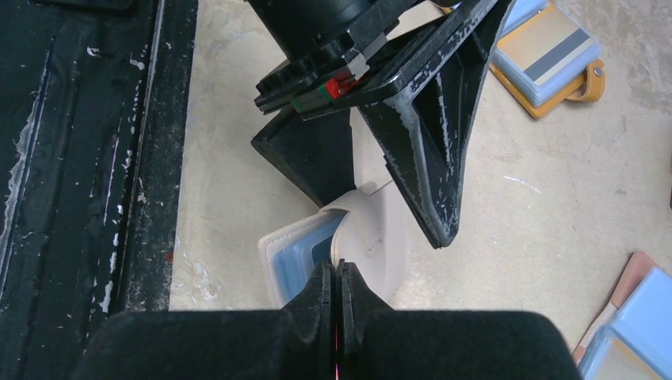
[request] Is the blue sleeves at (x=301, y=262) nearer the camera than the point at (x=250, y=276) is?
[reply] Yes.
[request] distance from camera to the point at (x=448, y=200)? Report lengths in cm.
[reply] 15.4 cm.
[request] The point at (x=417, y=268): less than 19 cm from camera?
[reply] No.
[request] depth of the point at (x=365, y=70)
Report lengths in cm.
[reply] 12.6 cm.
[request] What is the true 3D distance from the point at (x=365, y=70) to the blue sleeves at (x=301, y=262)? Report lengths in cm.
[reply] 8.9 cm.
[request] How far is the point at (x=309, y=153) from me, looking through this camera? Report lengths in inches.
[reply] 8.0 in.
